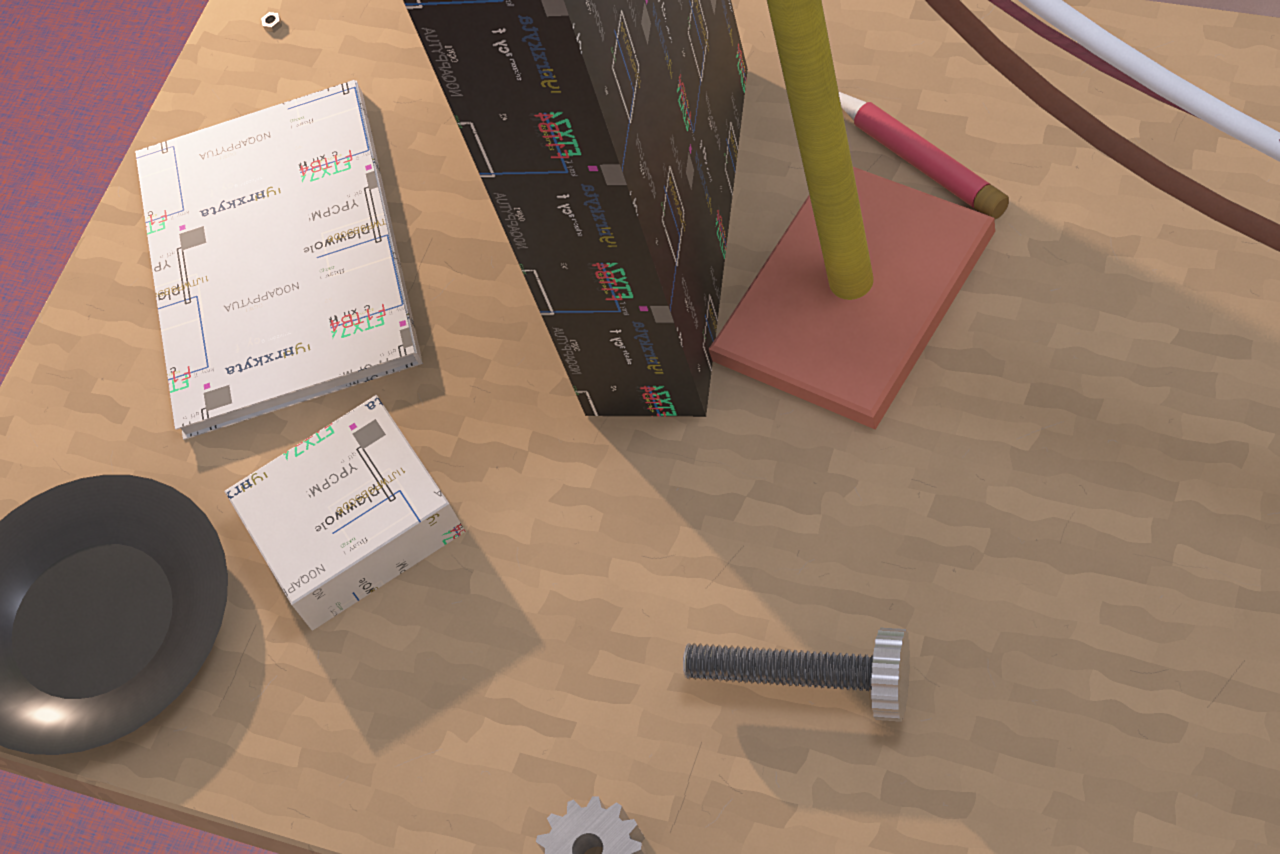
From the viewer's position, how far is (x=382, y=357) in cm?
102.8

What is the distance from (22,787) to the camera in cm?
183.7

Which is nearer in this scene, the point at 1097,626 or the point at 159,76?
the point at 1097,626

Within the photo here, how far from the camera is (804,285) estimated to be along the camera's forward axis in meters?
0.996

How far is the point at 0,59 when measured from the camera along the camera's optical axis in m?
2.283

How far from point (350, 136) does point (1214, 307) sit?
444 mm

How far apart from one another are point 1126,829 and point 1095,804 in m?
0.016

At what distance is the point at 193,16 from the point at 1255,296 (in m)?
1.545

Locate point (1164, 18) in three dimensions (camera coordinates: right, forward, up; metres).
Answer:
(0.259, 1.050, 0.202)

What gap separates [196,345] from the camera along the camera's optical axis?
1055mm

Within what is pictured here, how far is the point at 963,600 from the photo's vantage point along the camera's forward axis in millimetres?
917

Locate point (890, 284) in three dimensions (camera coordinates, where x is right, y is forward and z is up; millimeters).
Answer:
(116, 987, 66)

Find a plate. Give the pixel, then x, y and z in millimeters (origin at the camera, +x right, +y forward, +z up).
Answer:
(103, 610), at (-252, 997, -86)

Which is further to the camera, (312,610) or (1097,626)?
(312,610)

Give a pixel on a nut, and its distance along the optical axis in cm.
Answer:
[269,19], 116.8 cm

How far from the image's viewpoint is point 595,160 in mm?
821

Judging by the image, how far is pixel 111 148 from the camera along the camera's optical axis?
218.7cm

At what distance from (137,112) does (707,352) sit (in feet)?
4.485
